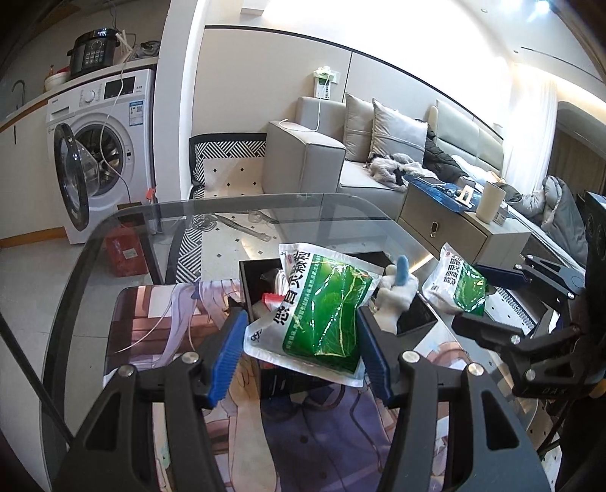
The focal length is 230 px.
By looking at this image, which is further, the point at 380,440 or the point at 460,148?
the point at 460,148

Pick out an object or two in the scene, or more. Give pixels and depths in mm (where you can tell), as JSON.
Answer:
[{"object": "washing machine", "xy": [106, 151]}, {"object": "black box", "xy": [250, 280]}, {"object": "grey sofa", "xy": [341, 151], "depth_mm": 883}, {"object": "white plush toy", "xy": [397, 291], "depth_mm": 212}, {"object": "side cabinet", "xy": [454, 227], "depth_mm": 683}]

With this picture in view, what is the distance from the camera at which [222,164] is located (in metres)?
1.474

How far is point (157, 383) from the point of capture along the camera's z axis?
6.2cm

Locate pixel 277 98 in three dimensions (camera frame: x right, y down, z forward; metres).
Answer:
(-0.166, -1.027, 1.311)

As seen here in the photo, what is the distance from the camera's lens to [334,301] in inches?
4.82

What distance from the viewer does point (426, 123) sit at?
53.11 inches

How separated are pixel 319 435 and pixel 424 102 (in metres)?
2.345

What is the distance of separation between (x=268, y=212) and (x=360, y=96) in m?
1.513

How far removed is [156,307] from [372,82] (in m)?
1.928

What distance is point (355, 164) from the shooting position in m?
1.367

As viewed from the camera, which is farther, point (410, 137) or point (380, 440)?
point (410, 137)

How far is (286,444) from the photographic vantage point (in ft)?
0.501

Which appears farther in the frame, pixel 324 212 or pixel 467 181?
pixel 467 181

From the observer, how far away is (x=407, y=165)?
1208 millimetres

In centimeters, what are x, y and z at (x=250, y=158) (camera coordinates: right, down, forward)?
(-36.2, -65.6, 151.5)

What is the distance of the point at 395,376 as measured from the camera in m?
0.069

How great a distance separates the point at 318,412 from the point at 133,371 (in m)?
0.182
